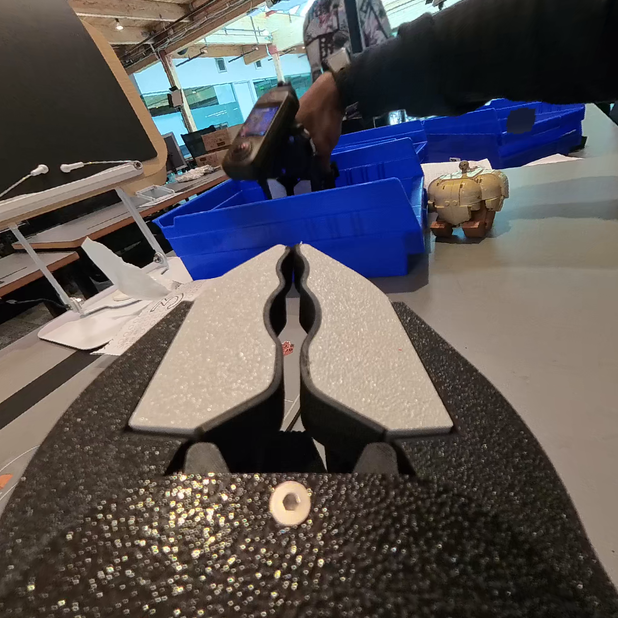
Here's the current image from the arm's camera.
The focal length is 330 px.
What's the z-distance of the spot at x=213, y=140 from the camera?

256.6 cm.

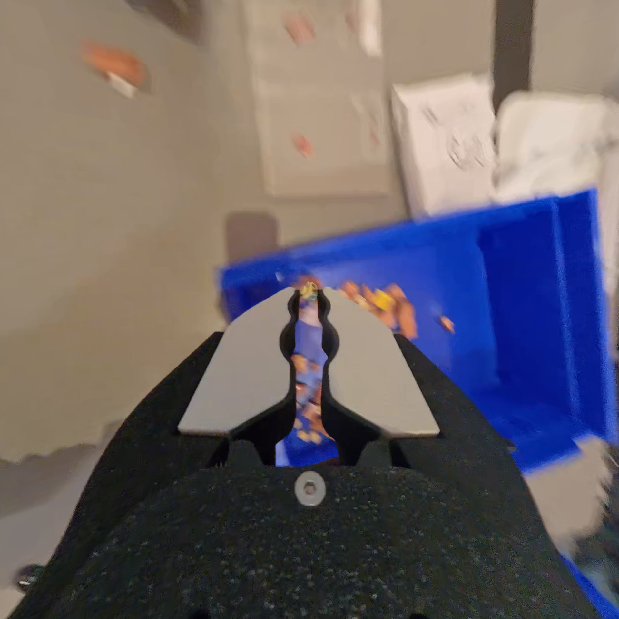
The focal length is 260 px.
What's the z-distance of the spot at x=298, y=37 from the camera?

23.8 cm.

